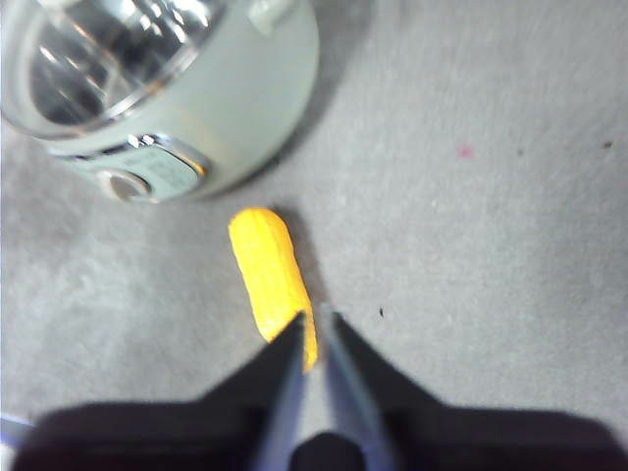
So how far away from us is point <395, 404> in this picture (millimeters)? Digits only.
79
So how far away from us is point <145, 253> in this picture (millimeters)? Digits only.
422
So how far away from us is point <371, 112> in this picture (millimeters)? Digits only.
371
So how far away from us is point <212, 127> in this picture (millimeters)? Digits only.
315
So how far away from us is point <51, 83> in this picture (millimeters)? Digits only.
381
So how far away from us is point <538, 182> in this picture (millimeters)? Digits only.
302
